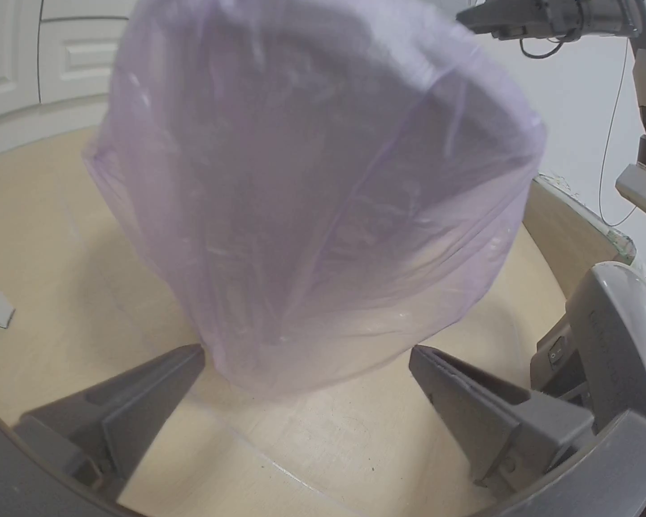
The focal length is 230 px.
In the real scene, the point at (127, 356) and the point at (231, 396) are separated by 10.2 centimetres, point to point.
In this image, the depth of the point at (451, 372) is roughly 7.0 centimetres.
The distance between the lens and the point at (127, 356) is 16.1 centimetres.
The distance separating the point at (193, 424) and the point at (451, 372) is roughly 19.7 centimetres.
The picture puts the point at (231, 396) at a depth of 18.3 centimetres.
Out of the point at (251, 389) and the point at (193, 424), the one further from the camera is the point at (251, 389).
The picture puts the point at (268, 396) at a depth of 19.5 centimetres.
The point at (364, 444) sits 19.0 centimetres from the camera.
